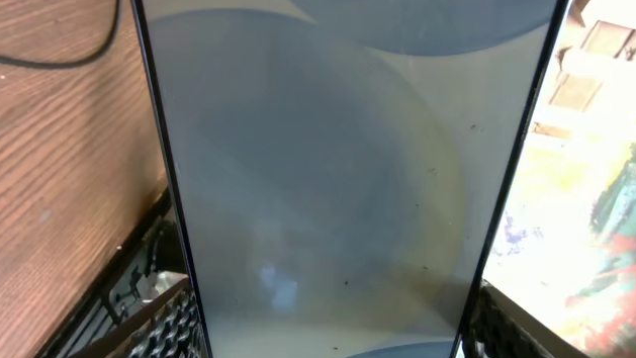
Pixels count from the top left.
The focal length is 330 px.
Input: In this picture, how far from the camera is the spot at pixel 489,287?
Output: 8.8cm
Input: Please identify which of the spot at pixel 612,345 and the spot at pixel 220,212 is nearest the camera.
Output: the spot at pixel 220,212
Input: Tell me which of the spot at pixel 571,42 and the spot at pixel 333,73 sits nearer to the lens.
Output: the spot at pixel 333,73
Input: The spot at pixel 505,158 is how far from the camera?
Output: 7.3cm
Input: I want to know how far the spot at pixel 571,42 is from the spot at pixel 381,30.
Output: 89.5cm
